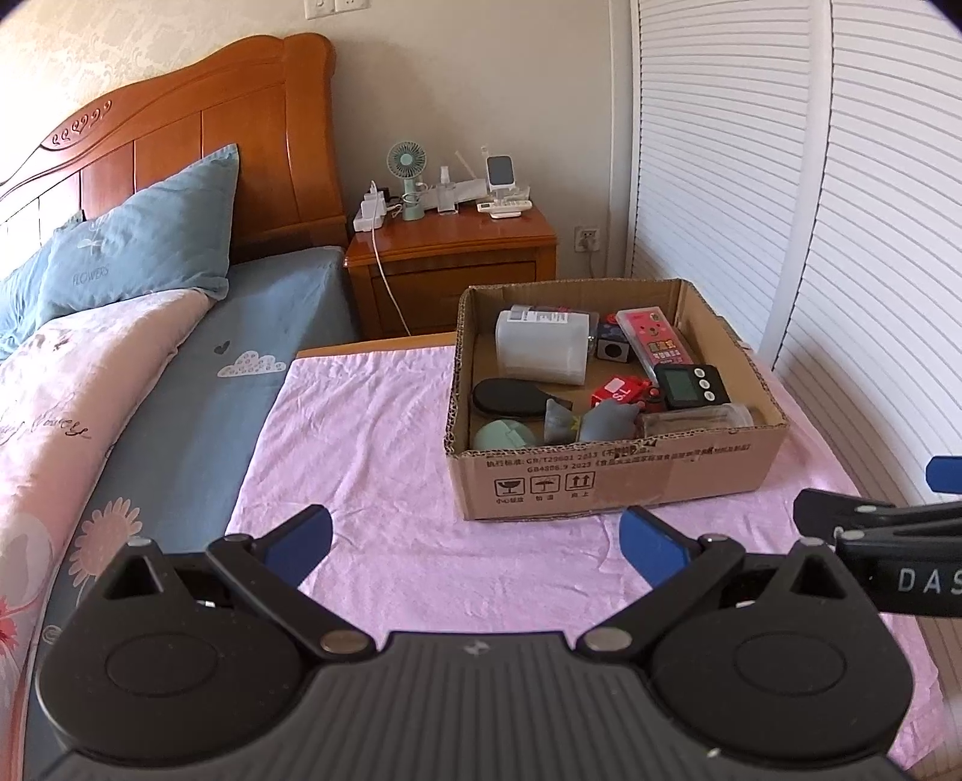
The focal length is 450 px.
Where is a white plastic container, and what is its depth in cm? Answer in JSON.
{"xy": [540, 347], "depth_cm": 38.9}
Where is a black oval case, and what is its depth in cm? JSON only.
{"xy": [508, 398], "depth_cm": 38.3}
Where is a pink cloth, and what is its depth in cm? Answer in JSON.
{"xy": [384, 456], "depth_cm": 38.5}
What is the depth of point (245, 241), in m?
1.012
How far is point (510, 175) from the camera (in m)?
0.990
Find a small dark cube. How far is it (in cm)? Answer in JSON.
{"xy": [612, 349], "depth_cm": 43.0}
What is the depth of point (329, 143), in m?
0.923
